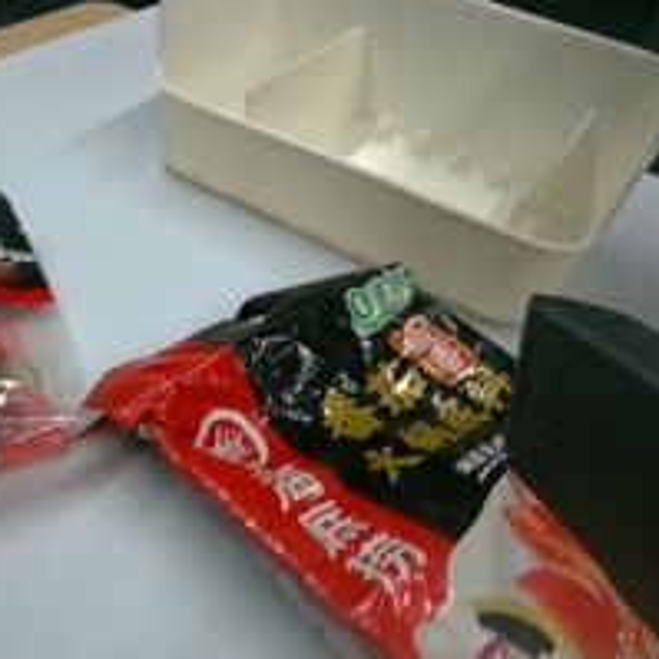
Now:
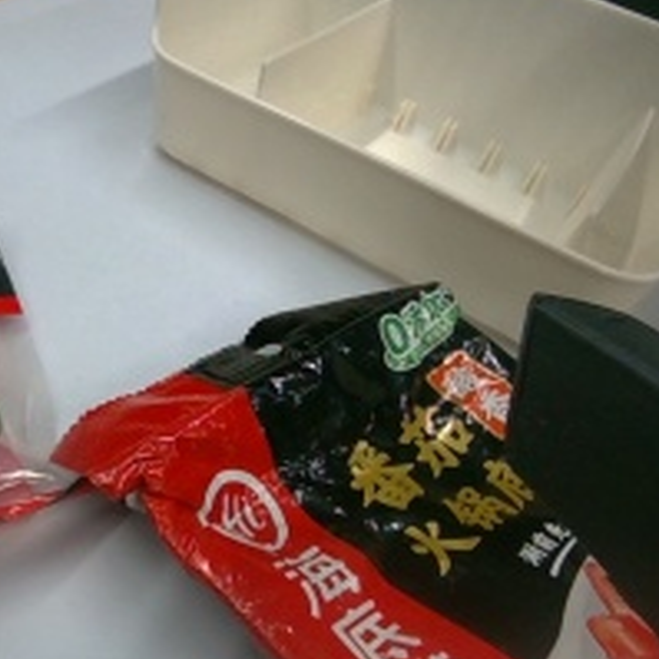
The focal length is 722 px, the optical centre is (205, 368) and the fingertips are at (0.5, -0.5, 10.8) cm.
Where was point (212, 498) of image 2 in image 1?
[207, 429]
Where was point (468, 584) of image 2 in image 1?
[411, 487]
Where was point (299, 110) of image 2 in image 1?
[288, 129]
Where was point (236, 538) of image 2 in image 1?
[226, 458]
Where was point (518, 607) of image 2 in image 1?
[448, 501]
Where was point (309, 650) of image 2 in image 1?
[278, 533]
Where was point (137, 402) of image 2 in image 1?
[148, 362]
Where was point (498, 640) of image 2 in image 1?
[429, 522]
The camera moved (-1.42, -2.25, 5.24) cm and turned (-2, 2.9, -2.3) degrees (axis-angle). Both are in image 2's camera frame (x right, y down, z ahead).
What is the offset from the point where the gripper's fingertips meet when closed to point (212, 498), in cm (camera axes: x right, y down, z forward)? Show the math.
Same point in image 1: (207, 429)
Lens distortion: small
Without the rotation = (207, 429) rotated by (2, -2.9, 2.3) degrees = (169, 403)
Shift in y = 403 - 498 = -95 px
Pixels from centre = 403 - 368 = 35 px
Depth = (focal length * move down - pixels from centre * move ahead) / shift = (722 * (-2.25) - 35 * 5.24) / (-95) = (-1624.5 - 183.4) / (-95) = -1807.9 / (-95) = 19.0 cm
Right of the camera = (x - centre x) * depth / focal length = (212 - 205) * 19.0 / 722 = 0.2 cm
Down from the camera = (y - centre y) * depth / focal length = (498 - 368) * 19.0 / 722 = 3.4 cm
Offset = (right, down, depth) - fingertips = (0.2, 3.4, 19.0) - (0.5, -0.5, 10.8) = (-0.3, 3.9, 8.2) cm
Between the fingers? no
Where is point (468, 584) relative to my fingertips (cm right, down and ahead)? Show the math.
Same point in image 1: (411, 487)
Lens distortion: small
Without the rotation = (411, 487) rotated by (2, -2.9, 2.3) degrees = (367, 467)
Shift in y = 467 - 584 = -117 px
Pixels from centre = 467 - 368 = 99 px
Depth = (focal length * move down - pixels from centre * move ahead) / shift = (722 * (-2.25) - 99 * 5.24) / (-117) = (-1624.5 - 518.76) / (-117) = -2143.26 / (-117) = 18.3 cm
Right of the camera = (x - centre x) * depth / focal length = (468 - 205) * 18.3 / 722 = 6.7 cm
Down from the camera = (y - centre y) * depth / focal length = (584 - 368) * 18.3 / 722 = 5.5 cm
Offset = (right, down, depth) - fingertips = (6.7, 5.5, 18.3) - (0.5, -0.5, 10.8) = (6.2, 6.0, 7.5) cm
Between the fingers? no
